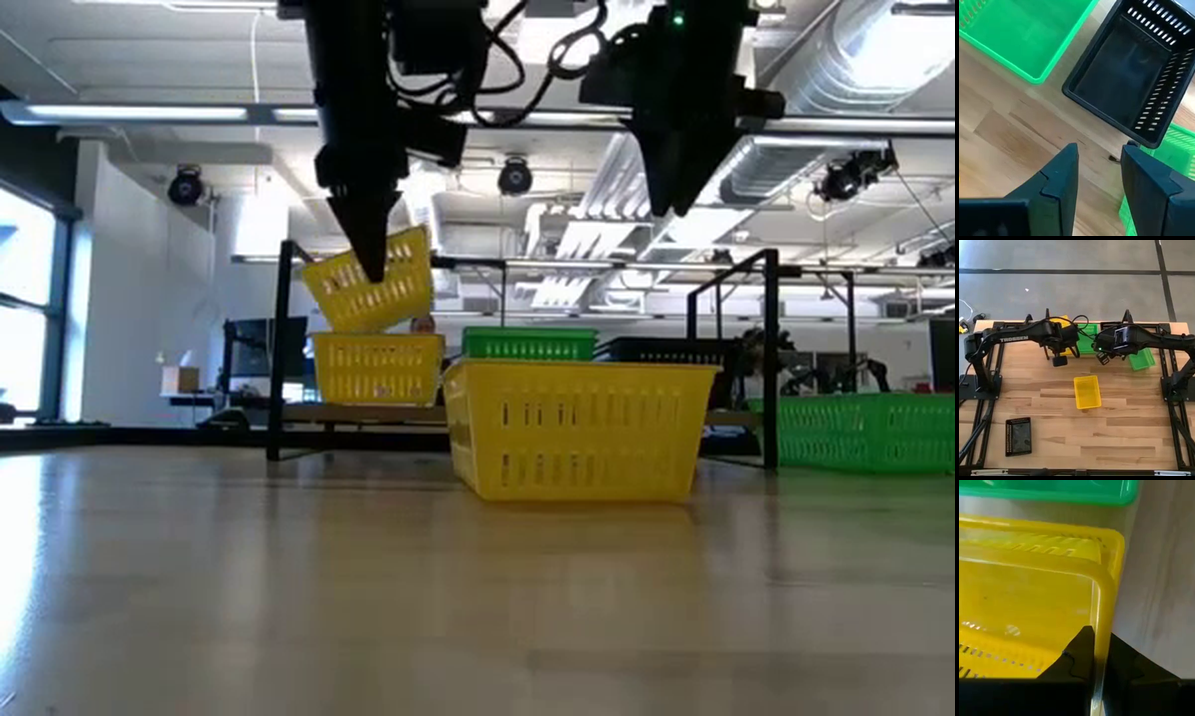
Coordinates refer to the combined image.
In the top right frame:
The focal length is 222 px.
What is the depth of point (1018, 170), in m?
0.289
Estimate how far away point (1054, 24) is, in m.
0.276
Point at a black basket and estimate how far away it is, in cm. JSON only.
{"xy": [1137, 79], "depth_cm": 28.9}
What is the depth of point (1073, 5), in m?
0.280
